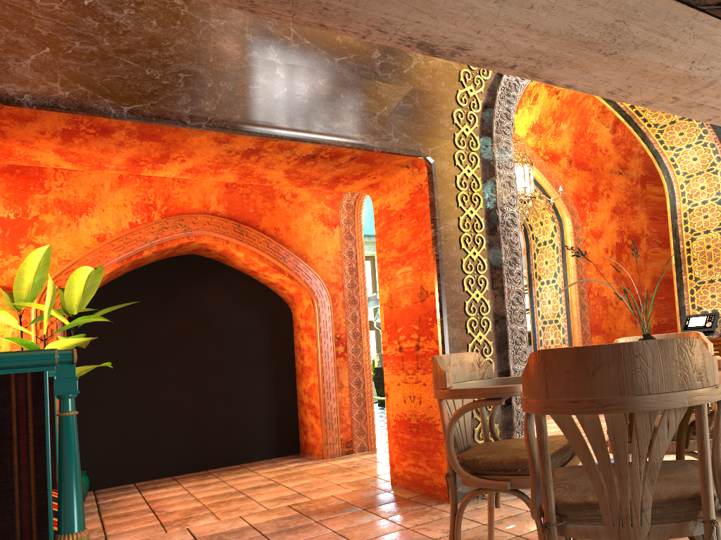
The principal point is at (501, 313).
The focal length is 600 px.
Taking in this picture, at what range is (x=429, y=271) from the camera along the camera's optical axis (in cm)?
480

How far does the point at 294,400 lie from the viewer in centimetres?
789

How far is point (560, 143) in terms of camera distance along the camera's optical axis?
9.94 m

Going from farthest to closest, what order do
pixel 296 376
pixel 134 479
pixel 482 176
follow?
pixel 296 376
pixel 134 479
pixel 482 176

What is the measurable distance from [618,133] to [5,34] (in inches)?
349

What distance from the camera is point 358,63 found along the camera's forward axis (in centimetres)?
445

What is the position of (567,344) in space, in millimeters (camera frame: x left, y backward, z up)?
(-1043, -9987, -521)

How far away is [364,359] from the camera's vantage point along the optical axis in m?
7.61

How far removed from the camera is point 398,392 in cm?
532

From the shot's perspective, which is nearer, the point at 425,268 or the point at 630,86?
the point at 630,86

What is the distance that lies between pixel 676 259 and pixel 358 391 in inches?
179

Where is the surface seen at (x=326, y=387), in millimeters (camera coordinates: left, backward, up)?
(2162, -7305, -904)

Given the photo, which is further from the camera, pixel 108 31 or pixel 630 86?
pixel 108 31

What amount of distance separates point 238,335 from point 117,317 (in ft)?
4.26

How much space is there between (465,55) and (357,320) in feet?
17.8

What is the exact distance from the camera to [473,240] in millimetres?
4925

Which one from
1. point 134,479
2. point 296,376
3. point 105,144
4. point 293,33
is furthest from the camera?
point 296,376

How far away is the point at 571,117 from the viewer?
984cm

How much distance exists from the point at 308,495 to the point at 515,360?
225cm

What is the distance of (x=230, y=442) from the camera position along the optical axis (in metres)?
7.39

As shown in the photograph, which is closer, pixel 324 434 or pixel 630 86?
pixel 630 86

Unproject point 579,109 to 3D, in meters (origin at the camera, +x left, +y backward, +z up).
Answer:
(-1.17, -9.83, 3.34)

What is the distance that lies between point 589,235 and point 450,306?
19.4 ft
